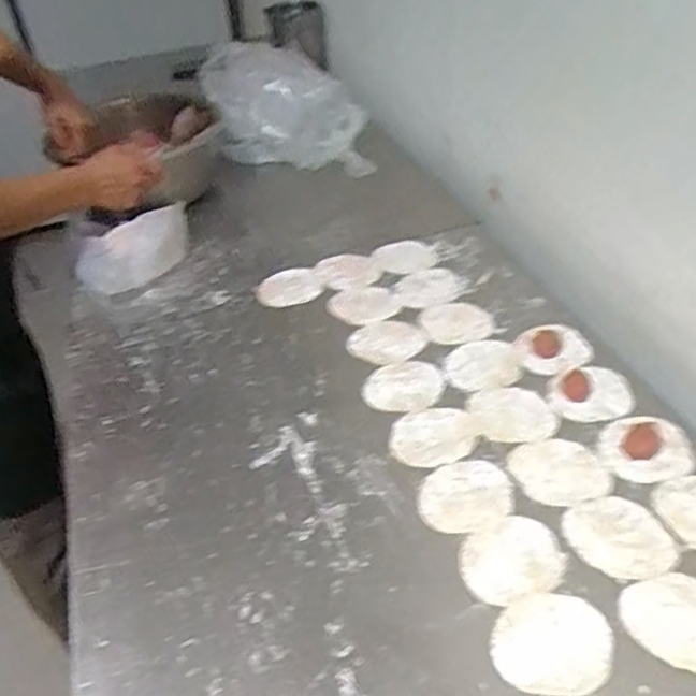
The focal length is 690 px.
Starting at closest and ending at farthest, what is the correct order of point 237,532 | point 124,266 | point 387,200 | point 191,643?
point 191,643
point 237,532
point 124,266
point 387,200

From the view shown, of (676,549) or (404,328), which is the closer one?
(676,549)

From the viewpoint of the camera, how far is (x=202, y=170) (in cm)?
105.7

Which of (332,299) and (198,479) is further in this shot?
(332,299)

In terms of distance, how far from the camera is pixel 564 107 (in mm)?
1049

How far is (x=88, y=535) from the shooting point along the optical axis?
2.126 ft

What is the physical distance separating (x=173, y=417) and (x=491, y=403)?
34.8 cm

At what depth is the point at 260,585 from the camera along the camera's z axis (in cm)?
58.9

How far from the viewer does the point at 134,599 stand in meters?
0.59

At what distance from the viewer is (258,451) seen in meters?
0.71

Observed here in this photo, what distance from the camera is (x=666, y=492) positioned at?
0.62m

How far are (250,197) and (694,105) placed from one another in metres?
0.67

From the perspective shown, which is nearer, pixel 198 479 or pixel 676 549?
pixel 676 549

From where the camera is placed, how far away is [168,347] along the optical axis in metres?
0.85

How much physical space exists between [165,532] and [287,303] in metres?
0.35

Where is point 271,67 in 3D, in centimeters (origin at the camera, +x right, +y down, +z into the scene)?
(-12.2, -44.7, 109.4)

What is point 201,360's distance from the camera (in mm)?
835

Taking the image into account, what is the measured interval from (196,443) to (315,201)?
0.50 metres

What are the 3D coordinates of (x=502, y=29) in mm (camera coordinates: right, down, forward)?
(236, -488, 1054)

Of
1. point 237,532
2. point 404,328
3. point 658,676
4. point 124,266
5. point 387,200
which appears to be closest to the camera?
point 658,676

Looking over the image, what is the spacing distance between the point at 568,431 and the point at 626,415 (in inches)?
2.46

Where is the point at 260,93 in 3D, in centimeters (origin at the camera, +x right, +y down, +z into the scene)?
(-13.9, -40.4, 109.3)

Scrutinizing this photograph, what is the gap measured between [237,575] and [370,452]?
0.18 meters
